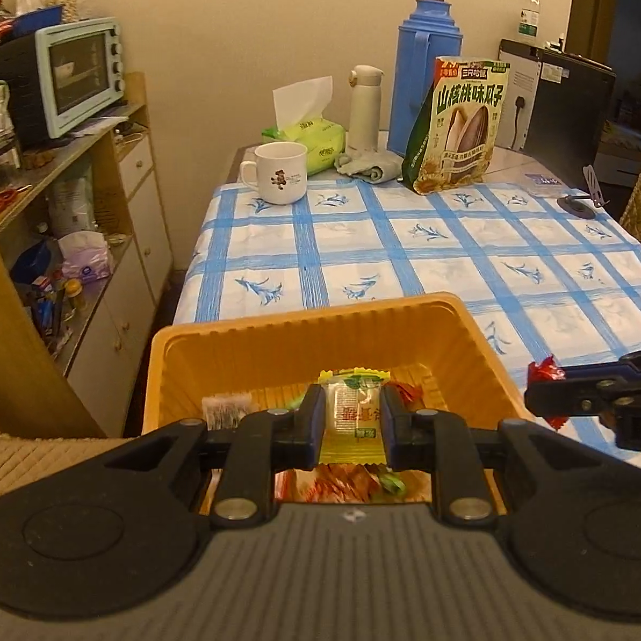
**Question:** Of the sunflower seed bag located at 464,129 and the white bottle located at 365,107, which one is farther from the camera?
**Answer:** The white bottle sits farther back.

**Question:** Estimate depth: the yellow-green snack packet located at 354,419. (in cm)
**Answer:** 13.8 cm.

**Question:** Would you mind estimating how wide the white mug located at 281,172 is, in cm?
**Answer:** 10.3 cm, roughly.

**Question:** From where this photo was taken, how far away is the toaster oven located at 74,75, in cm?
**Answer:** Depth: 77.6 cm.

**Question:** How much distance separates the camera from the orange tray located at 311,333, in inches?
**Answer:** The orange tray located at 311,333 sits about 13.2 in away.

